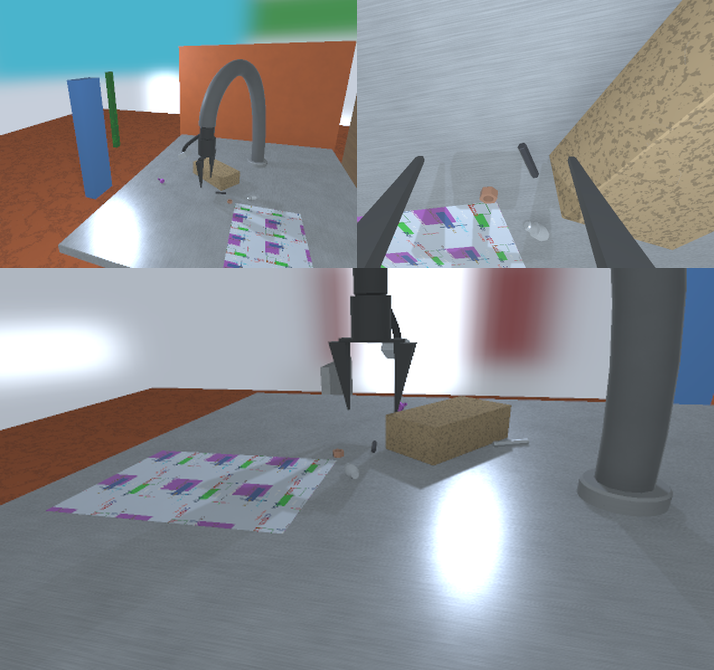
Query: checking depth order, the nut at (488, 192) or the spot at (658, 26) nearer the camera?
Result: The spot at (658, 26) is the nearer one.
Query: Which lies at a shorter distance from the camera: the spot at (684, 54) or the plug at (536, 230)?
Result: Looks like the spot at (684, 54).
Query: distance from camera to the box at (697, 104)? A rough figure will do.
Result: 93 millimetres from the camera.
